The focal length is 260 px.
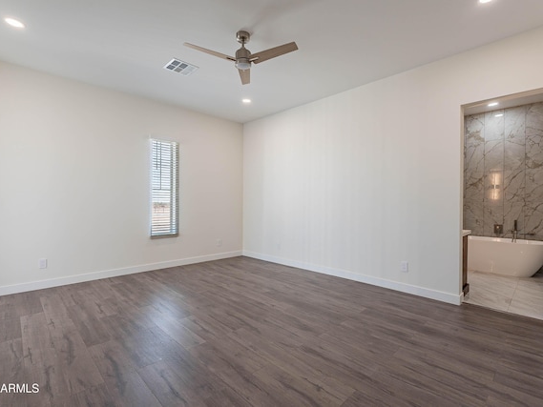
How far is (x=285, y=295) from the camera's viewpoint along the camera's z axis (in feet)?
11.3

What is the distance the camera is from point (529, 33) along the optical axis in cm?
264

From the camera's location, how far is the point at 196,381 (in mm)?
1790

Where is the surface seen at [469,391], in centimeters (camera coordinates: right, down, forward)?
(127, 121, 167)

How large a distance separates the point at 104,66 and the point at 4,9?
42.6 inches

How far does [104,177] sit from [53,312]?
2104 mm

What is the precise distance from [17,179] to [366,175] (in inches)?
191

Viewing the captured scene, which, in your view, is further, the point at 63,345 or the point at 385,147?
the point at 385,147

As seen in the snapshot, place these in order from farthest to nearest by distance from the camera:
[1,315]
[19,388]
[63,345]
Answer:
[1,315], [63,345], [19,388]

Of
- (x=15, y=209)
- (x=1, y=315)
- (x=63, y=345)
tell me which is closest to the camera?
(x=63, y=345)

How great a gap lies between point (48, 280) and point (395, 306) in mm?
4660

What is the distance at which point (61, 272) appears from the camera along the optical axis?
3.89m

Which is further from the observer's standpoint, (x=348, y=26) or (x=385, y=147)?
(x=385, y=147)

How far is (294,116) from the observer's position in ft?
16.5

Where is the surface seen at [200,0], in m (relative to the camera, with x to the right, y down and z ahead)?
(-0.62, -1.80, 2.34)

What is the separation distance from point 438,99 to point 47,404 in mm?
4572

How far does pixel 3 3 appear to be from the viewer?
2409 millimetres

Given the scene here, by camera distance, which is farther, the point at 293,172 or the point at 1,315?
the point at 293,172

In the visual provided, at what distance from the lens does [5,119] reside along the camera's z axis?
3.50 metres

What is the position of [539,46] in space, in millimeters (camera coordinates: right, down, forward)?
(2689, -1577, 2597)

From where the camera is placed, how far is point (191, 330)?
252cm

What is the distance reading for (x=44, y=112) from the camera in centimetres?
377

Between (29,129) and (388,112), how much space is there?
4992 millimetres
